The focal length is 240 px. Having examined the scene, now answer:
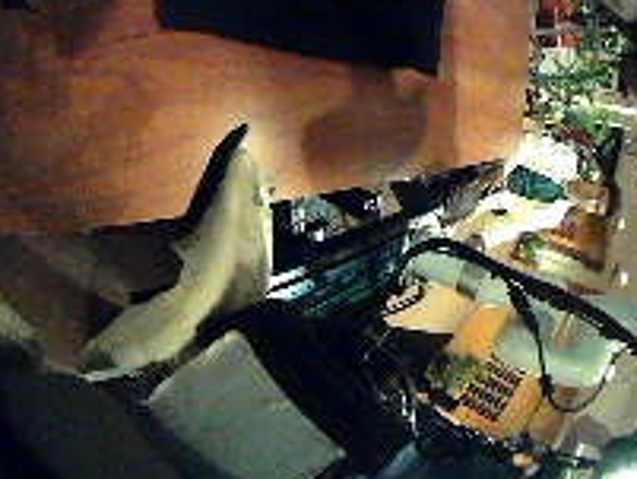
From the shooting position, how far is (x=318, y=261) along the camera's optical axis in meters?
0.364

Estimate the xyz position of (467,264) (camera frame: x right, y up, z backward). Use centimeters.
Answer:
(26.8, -6.1, -40.1)

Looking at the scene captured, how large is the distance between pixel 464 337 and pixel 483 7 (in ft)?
17.671

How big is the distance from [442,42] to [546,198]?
1.139 metres

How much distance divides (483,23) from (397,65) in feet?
1.051

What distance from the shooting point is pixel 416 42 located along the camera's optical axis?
20.0cm

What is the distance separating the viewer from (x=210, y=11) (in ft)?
0.361

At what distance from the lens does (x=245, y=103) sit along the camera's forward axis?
165 millimetres

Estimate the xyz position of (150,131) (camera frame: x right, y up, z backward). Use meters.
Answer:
(-0.122, 0.065, -0.140)

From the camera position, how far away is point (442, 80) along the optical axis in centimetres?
27.0

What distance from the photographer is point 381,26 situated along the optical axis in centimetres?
17.4

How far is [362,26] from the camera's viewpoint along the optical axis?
16.6cm

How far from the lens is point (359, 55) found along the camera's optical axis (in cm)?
18.4

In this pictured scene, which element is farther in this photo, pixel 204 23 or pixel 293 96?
pixel 293 96

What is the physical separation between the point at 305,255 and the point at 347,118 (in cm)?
21.0

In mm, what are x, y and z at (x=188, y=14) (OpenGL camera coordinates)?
(-98, 140, -105)

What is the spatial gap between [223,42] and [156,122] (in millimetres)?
76

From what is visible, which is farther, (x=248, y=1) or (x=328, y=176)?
(x=328, y=176)

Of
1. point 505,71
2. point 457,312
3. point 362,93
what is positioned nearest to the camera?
point 362,93

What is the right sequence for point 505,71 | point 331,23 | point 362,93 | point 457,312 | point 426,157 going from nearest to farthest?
point 331,23 < point 362,93 < point 426,157 < point 505,71 < point 457,312

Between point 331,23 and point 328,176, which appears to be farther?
point 328,176

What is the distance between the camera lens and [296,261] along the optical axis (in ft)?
1.150

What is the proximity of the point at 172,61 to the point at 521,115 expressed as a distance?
936 millimetres
